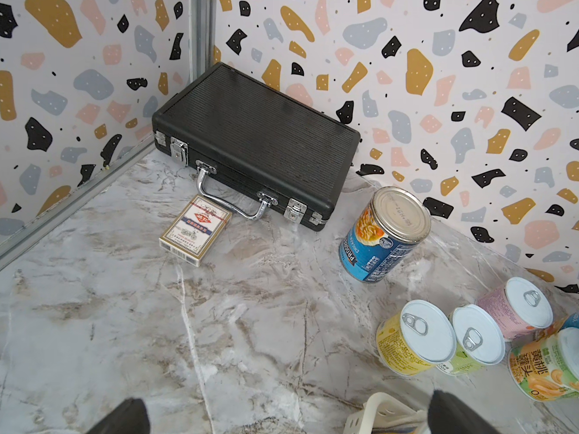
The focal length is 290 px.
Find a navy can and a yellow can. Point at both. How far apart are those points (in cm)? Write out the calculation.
Navy can: pixel (391, 227), depth ≈ 36.5 cm
Yellow can: pixel (414, 338), depth ≈ 34.9 cm
Gap in the image plane ≈ 12.6 cm
Depth gap = 36.5 - 34.9 = 1.6 cm
Distance = √(gap in the image plane² + depth gap²) = √(12.6² + 1.6²) = 12.7 cm
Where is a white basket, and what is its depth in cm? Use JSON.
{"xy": [385, 412], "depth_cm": 28.5}
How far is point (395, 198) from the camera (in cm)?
39.7
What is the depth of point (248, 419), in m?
0.315
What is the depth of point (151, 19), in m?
0.438
